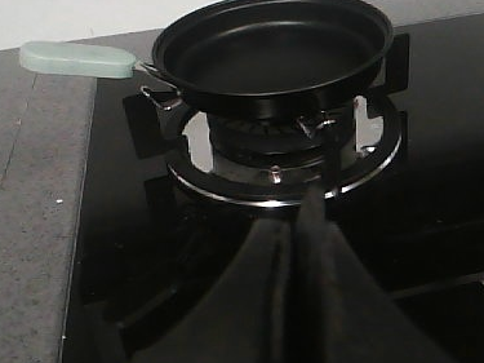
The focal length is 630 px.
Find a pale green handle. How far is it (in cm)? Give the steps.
Position in the image: (56, 58)
Opposite edges: (76, 75), (78, 44)
Apparent size = √((78 - 76)² + (75 - 44)²) = 31 px
Physical size ≈ 1.9 cm
Depth = focal length · physical size / apparent size = 630 · 1.9 / 31 = 38.6 cm
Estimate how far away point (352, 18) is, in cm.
47.6
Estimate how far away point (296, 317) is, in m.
0.103
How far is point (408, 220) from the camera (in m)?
0.394
